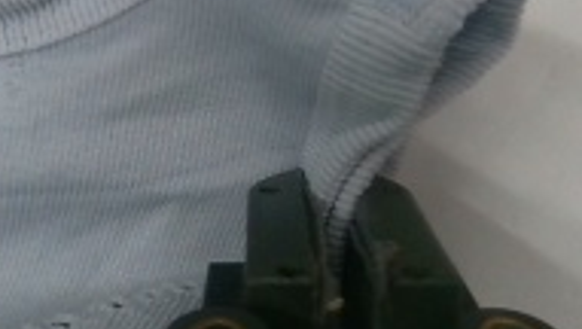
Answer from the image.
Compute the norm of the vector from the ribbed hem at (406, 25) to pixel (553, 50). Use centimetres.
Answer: approx 4.8 centimetres
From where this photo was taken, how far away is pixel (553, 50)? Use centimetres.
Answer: The depth is 12.9 centimetres.
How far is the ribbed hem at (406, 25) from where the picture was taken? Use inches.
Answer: Around 3.7 inches.
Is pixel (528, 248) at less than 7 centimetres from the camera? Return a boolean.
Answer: false
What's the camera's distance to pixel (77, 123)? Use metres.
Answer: Approximately 0.114 metres.
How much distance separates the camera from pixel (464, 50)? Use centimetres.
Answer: Depth: 10.1 centimetres.
